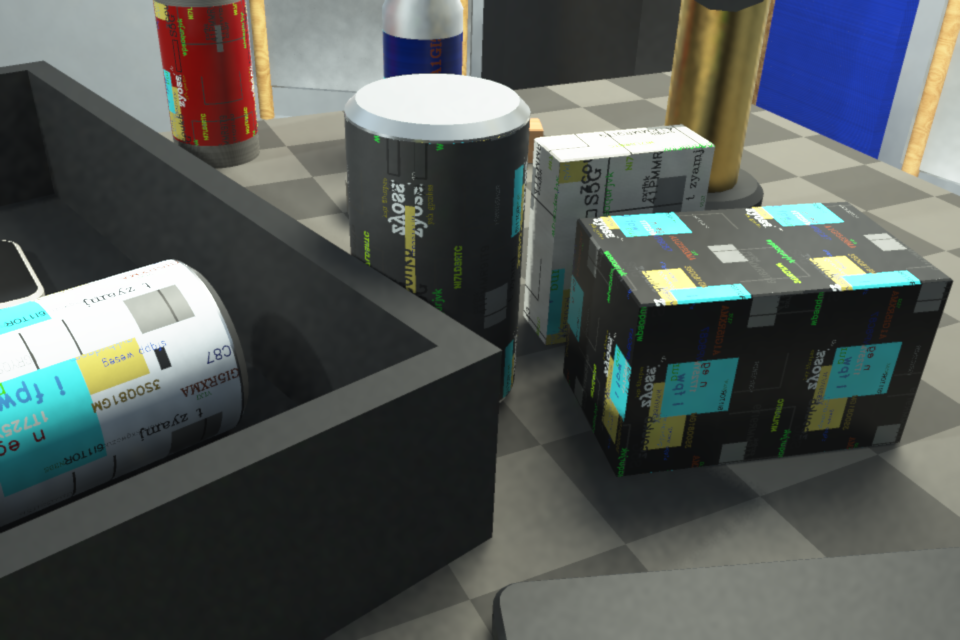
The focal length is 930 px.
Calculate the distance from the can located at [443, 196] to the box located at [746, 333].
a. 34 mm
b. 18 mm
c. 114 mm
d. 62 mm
c.
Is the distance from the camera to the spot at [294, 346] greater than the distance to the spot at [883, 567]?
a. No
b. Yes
b.
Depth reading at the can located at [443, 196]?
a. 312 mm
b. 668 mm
a.
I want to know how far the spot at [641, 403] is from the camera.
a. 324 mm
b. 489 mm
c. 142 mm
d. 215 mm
a.
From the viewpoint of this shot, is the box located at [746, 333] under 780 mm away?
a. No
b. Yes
b.
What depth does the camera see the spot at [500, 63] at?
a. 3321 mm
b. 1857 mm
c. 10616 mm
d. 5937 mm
b.
